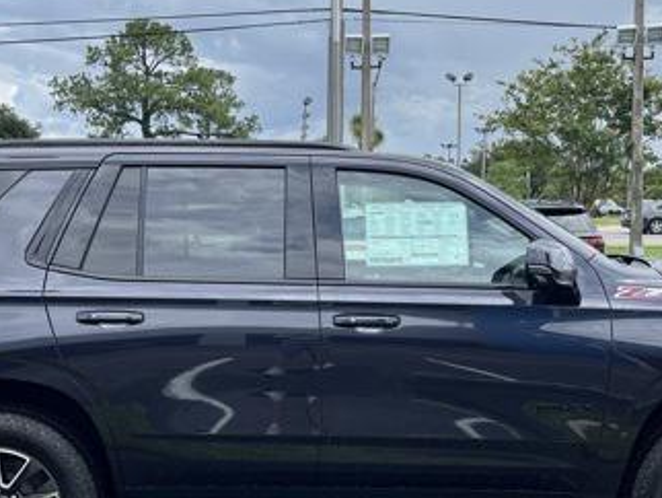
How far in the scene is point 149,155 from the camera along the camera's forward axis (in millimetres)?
4277

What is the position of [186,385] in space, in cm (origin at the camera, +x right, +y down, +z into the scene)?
(-58, 54, 394)

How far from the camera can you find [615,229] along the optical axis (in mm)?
40215

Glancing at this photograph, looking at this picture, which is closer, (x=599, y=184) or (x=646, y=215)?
(x=599, y=184)

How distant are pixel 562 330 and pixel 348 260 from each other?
0.90 meters

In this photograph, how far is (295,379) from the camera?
3.95 meters

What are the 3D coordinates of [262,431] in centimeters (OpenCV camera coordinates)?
(-28, 73, 396)

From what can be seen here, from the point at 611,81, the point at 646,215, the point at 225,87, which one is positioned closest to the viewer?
the point at 611,81

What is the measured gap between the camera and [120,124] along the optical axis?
57613mm

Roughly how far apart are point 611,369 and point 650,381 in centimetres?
17

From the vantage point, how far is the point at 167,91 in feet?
191

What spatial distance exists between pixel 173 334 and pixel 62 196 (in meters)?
0.78

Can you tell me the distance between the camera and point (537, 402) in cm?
397

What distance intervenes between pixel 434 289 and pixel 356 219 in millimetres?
444

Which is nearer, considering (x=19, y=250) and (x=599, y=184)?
(x=19, y=250)

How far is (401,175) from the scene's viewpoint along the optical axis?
423cm

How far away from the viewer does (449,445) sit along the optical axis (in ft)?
13.0

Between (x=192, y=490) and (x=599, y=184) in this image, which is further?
(x=599, y=184)

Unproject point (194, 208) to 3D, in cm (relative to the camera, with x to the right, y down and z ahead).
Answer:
(-57, -16, 418)

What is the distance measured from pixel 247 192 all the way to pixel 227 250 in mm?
268

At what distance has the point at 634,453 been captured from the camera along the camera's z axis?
411cm

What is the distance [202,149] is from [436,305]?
1.22 meters

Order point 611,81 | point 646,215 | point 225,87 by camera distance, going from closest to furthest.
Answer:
point 611,81
point 646,215
point 225,87
